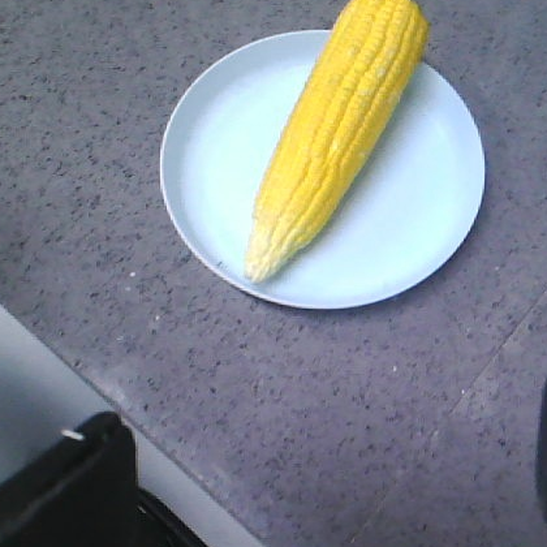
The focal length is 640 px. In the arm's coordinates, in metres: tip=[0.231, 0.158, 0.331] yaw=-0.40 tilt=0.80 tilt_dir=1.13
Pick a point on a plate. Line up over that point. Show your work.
Plate: pixel (406, 214)
Where the gripper would land: (331, 534)
Error right in the image ≈ 0.048 m
Error up in the image ≈ 0.172 m
Image right, in the arm's axes = (cos(yaw), sin(yaw)) = (cos(-0.40), sin(-0.40)) = (0.921, -0.389)
Image up, in the arm's axes = (-sin(yaw), cos(yaw)) = (0.389, 0.921)
Move = error right · image right + error up · image up = 0.048 · (0.921, -0.389) + 0.172 · (0.389, 0.921) = (0.111, 0.140) m
Target = tip + move = (0.231, 0.158) + (0.111, 0.140) = (0.342, 0.298) m
Distance to move = √(0.111² + 0.140²) = 0.179 m
Lined up already (within 0.02 m)? 0.179 ≥ 0.02, so no
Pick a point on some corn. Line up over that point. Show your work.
Corn: pixel (366, 64)
Where the gripper would land: (331, 534)
Error right in the image ≈ 0.023 m
Error up in the image ≈ 0.229 m
Image right, in the arm's axes = (cos(yaw), sin(yaw)) = (cos(-0.40), sin(-0.40)) = (0.921, -0.389)
Image up, in the arm's axes = (-sin(yaw), cos(yaw)) = (0.389, 0.921)
Move = error right · image right + error up · image up = 0.023 · (0.921, -0.389) + 0.229 · (0.389, 0.921) = (0.110, 0.202) m
Target = tip + move = (0.231, 0.158) + (0.110, 0.202) = (0.341, 0.360) m
Distance to move = √(0.110² + 0.202²) = 0.230 m
Lined up already (within 0.02 m)? 0.230 ≥ 0.02, so no
